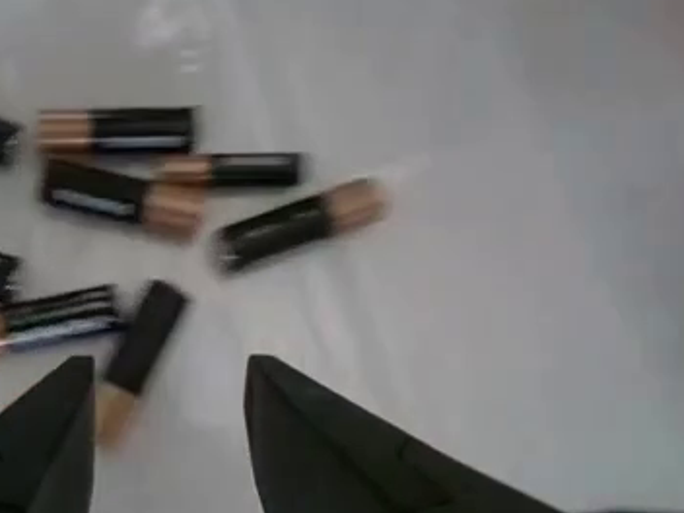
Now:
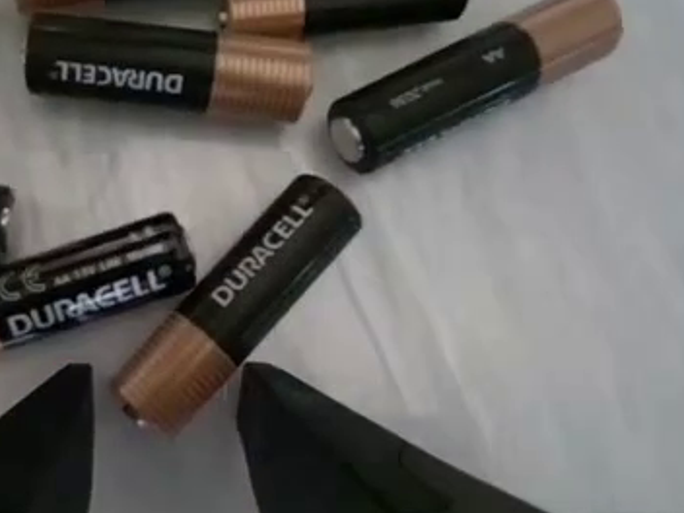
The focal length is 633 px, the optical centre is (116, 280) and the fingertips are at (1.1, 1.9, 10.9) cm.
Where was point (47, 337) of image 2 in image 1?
[36, 348]
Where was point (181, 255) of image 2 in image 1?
[117, 309]
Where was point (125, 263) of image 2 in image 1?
[83, 310]
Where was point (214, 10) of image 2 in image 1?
[154, 166]
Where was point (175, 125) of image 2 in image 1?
[124, 230]
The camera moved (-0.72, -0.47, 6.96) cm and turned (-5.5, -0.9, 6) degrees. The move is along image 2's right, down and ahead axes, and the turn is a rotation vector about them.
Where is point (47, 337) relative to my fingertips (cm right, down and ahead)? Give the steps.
In image 1: (36, 348)
Lens distortion: small
Corrected for the turn = (36, 348) rotated by (5.5, 0.9, -6) degrees = (51, 294)
Parallax in y = 294 − 337 = -43 px
Pixels from centre = 294 − 280 = 14 px
Depth = (focal length × move down − pixels from centre × move ahead) ÷ parallax = (633 × (-0.47) − 14 × 6.96) ÷ (-43) = (-297.51 − 97.44) ÷ (-43) = -394.95 ÷ (-43) = 9.2 cm
Right of the camera = (x − centre x) × depth ÷ focal length = (47 − 116) × 9.2 ÷ 633 = -1.0 cm
Down from the camera = (y − centre y) × depth ÷ focal length = (337 − 280) × 9.2 ÷ 633 = 0.8 cm
From the fingertips = (right, down, depth) − fingertips = (-1.0, 0.8, 9.2) − (1.1, 1.9, 10.9) = (-2.1, -1.1, -1.7) cm
Between the fingers? maybe
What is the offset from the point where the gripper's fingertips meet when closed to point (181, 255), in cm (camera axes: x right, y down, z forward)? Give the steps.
In image 1: (117, 309)
Lens distortion: small
Corrected for the turn = (117, 309) rotated by (5.5, 0.9, -6) degrees = (127, 248)
Parallax in x = 127 − 181 = -54 px
Pixels from centre = 127 − 116 = 11 px
Depth = (focal length × move right − pixels from centre × move ahead) ÷ parallax = (633 × (-0.72) − 11 × 6.96) ÷ (-54) = (-455.76 − 76.56) ÷ (-54) = -532.32 ÷ (-54) = 9.9 cm
Right of the camera = (x − centre x) × depth ÷ focal length = (181 − 116) × 9.9 ÷ 633 = 1.0 cm
Down from the camera = (y − centre y) × depth ÷ focal length = (255 − 280) × 9.9 ÷ 633 = -0.4 cm
From the fingertips = (right, down, depth) − fingertips = (1.0, -0.4, 9.9) − (1.1, 1.9, 10.9) = (-0.1, -2.3, -1.0) cm
Between the fingers? no
